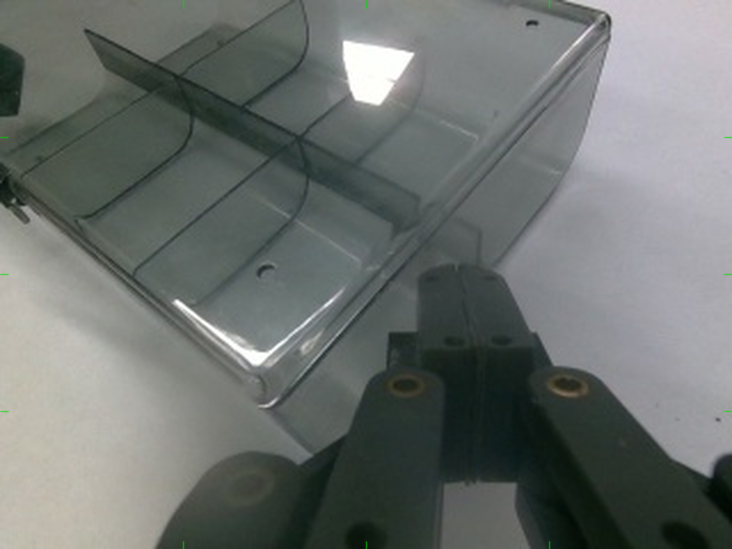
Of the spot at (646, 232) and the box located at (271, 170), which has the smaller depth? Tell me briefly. The spot at (646, 232), I think.
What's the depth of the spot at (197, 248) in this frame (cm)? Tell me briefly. Roughly 15.3cm.
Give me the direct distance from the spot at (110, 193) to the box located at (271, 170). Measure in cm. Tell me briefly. About 5.5cm, straight-line.
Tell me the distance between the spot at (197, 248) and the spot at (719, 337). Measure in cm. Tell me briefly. My estimate is 14.5cm.
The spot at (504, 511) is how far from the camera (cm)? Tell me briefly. Estimated at 10.3cm.
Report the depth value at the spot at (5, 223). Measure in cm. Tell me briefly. The depth is 17.9cm.
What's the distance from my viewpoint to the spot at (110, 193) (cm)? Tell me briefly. Somewhere near 17.7cm.
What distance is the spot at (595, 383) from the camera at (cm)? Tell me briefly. About 6.6cm.
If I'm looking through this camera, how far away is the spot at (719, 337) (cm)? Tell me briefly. The depth is 11.8cm.
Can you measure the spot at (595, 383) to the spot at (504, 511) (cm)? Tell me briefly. approx 5.1cm
